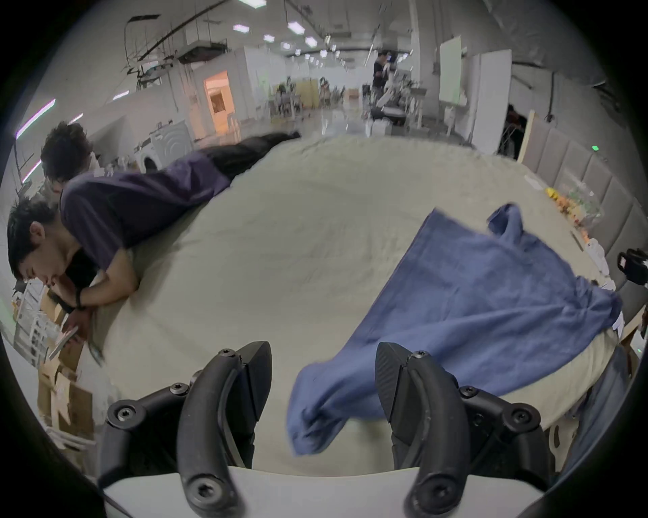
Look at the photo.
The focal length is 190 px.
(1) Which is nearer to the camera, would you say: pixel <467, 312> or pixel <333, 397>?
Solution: pixel <333, 397>
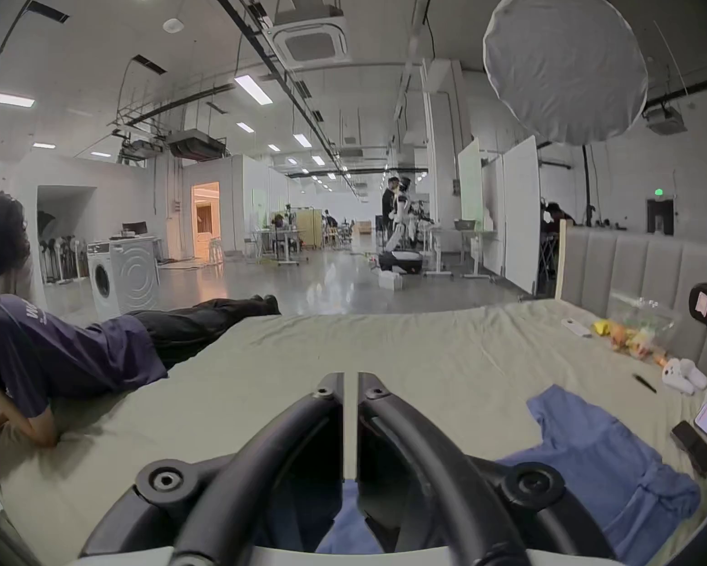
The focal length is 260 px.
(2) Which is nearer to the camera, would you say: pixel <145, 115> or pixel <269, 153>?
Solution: pixel <145, 115>
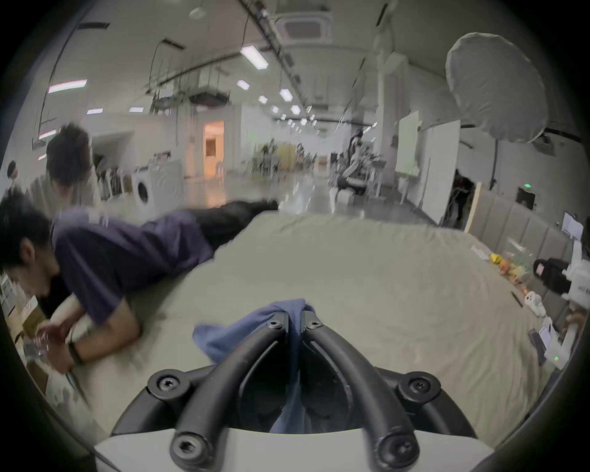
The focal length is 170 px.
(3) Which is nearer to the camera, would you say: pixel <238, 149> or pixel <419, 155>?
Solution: pixel <419, 155>
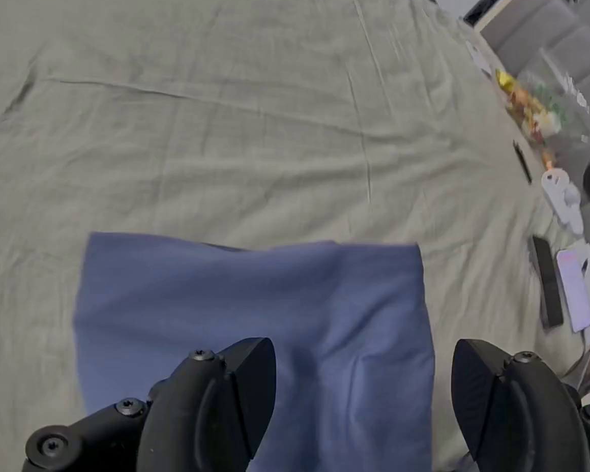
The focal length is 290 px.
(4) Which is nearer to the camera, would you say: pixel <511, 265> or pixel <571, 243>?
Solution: pixel <511, 265>
